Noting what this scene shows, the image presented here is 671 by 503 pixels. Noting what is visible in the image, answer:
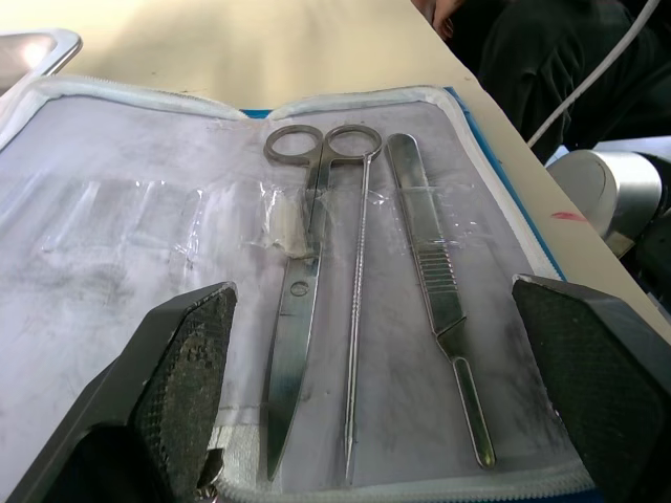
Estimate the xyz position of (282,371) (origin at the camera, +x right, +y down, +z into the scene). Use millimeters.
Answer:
(-12, 27, 93)

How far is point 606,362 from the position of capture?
0.217 ft

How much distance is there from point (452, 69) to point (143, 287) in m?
0.190

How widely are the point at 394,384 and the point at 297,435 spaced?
2.3 centimetres

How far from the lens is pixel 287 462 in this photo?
0.260 feet

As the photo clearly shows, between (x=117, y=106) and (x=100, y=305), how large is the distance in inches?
4.30

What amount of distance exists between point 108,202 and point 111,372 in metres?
0.086

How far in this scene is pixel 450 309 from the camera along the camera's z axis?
0.337 feet

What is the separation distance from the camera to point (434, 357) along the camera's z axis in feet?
0.310

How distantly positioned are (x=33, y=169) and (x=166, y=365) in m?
0.115

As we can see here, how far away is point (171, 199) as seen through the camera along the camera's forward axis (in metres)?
0.135

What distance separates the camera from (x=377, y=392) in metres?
0.089

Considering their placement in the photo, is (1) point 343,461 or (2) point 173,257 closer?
(1) point 343,461

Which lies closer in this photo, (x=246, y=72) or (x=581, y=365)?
(x=581, y=365)

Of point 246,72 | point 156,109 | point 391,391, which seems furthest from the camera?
point 246,72

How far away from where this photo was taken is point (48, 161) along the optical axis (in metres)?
0.142

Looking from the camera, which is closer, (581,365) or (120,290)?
(581,365)

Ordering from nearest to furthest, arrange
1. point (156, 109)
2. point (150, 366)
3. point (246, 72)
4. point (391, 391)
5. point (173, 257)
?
1. point (150, 366)
2. point (391, 391)
3. point (173, 257)
4. point (156, 109)
5. point (246, 72)

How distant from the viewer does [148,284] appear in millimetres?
109

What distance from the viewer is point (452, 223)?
0.407ft

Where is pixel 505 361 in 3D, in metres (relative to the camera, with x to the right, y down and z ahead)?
(0.038, 0.025, 0.092)

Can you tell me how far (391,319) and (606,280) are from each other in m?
0.062

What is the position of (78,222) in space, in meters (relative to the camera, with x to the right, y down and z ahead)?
(-0.077, -0.008, 0.123)
